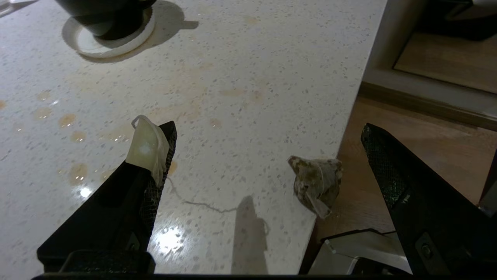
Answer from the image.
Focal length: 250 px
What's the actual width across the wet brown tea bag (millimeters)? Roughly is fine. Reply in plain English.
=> To fit around the wet brown tea bag, the fingers should spread 30 mm.
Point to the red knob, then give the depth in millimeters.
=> I can't see the red knob here.
